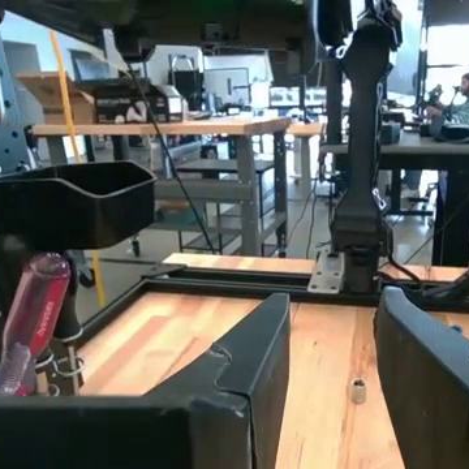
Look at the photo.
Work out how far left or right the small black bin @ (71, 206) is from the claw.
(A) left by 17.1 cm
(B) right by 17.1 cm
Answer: A
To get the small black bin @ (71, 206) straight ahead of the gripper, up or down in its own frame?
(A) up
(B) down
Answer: B
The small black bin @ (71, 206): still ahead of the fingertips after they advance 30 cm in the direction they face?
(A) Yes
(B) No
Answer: B
